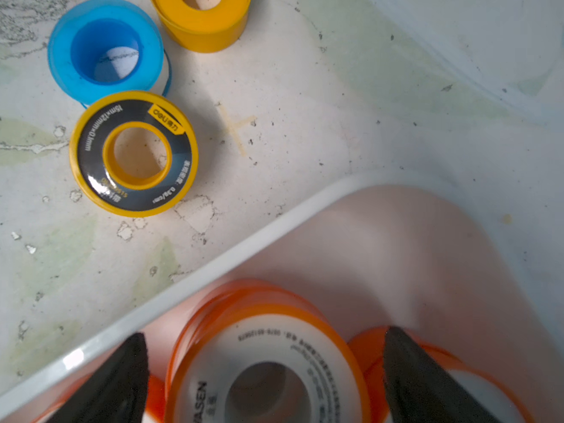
distance gripper fingertips→the black-and-yellow tape roll seen at 134,154? Tell me briefly.
It's 0.114 m.
